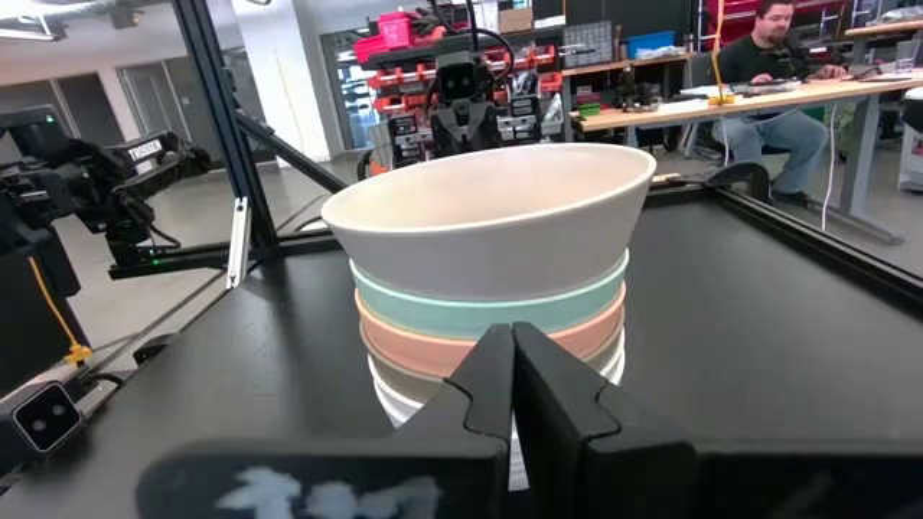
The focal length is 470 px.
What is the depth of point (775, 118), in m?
2.54
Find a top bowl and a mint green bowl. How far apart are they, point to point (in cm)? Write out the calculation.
Top bowl: pixel (498, 224), depth ≈ 17.8 cm
Mint green bowl: pixel (437, 317), depth ≈ 20.6 cm
Difference in the image plane ≈ 4.6 cm
Depth difference = 20.6 - 17.8 = 2.8 cm
Distance = √(difference in the image plane² + depth difference²) = √(4.6² + 2.8²) = 5.4 cm
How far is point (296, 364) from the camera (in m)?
0.46
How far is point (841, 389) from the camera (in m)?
0.32
